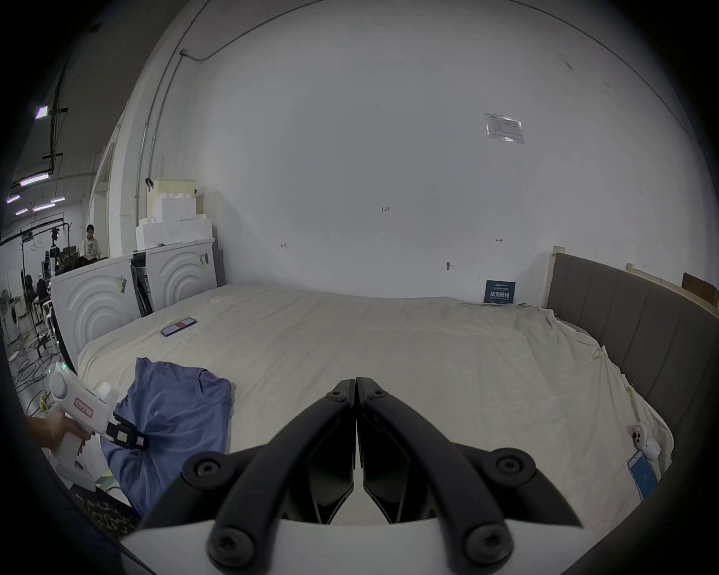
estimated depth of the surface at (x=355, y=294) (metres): 1.229
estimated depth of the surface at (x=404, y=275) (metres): 1.128
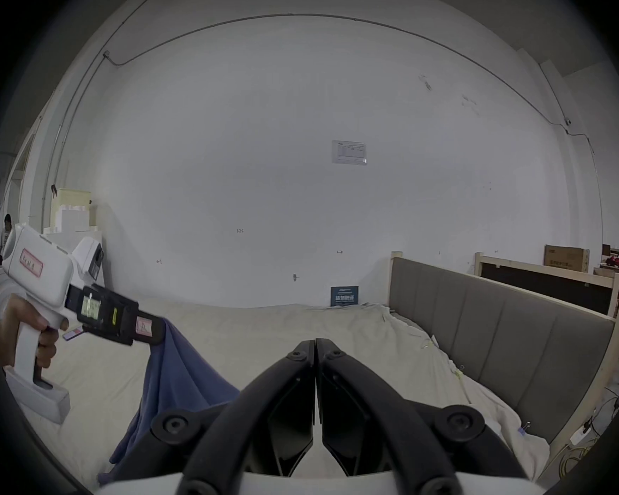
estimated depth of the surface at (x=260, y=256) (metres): 1.200
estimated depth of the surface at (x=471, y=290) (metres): 0.472
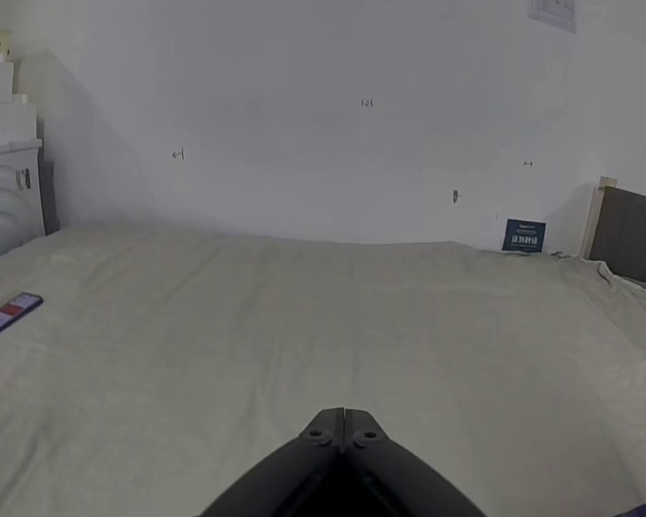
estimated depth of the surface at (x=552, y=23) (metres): 0.904
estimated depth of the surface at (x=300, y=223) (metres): 1.203
